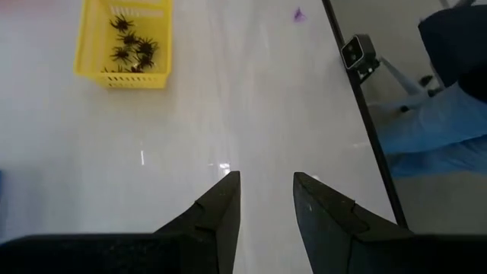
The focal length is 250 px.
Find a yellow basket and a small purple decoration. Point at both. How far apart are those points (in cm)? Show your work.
Yellow basket: pixel (144, 11), depth ~ 38.2 cm
Small purple decoration: pixel (300, 17), depth ~ 45.9 cm
Gap across the image ~ 26.1 cm
Depth gap = 45.9 - 38.2 = 7.7 cm
Straight-line distance = sqrt(gap across the image**2 + depth gap**2) = sqrt(26.1**2 + 7.7**2) = 27.2 cm
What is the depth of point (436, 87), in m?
1.313
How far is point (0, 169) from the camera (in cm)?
29.7
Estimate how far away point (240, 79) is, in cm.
39.6
